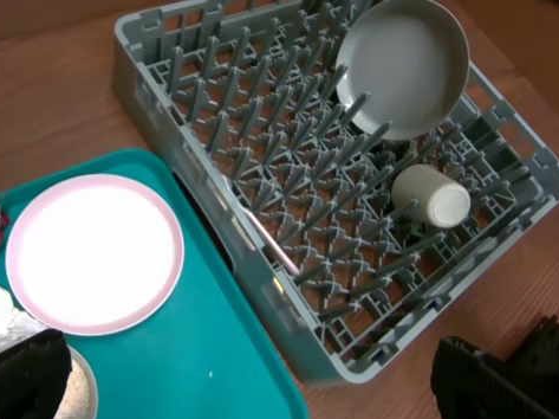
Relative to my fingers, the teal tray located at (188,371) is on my left.
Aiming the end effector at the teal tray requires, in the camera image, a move down.
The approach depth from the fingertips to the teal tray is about 23.1 cm.
